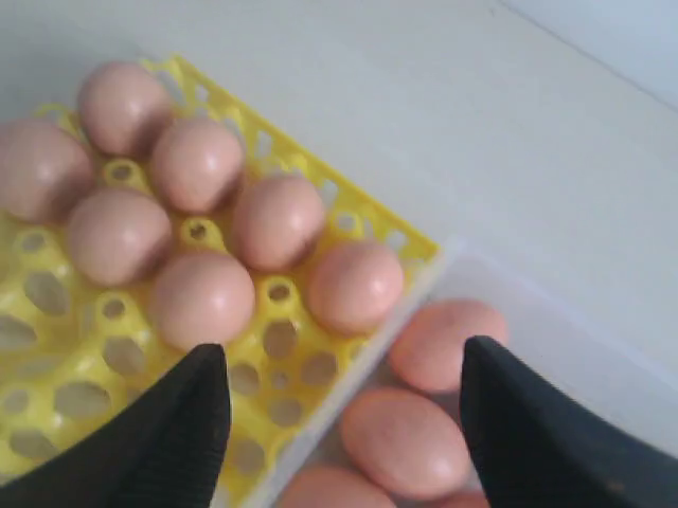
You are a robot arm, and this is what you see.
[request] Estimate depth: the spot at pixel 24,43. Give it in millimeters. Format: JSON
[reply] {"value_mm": 320}
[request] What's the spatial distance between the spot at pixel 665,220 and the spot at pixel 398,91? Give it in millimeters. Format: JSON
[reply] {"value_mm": 186}
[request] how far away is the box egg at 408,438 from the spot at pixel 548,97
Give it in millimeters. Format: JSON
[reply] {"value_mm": 252}
